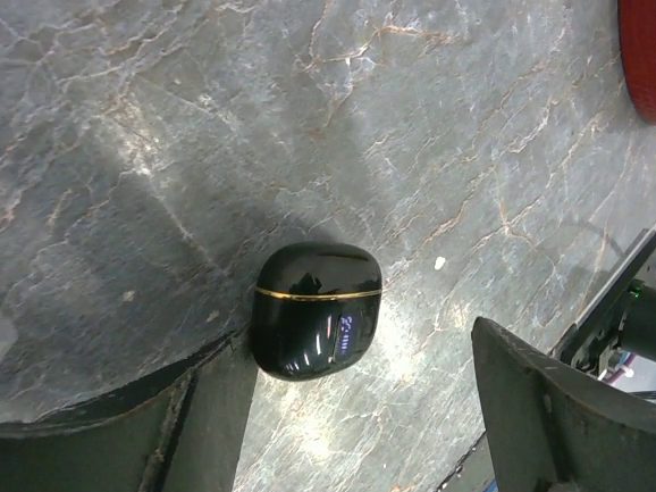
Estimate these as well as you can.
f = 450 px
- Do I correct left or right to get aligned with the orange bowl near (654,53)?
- right
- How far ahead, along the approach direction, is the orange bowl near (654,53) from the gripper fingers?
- 18.5 cm
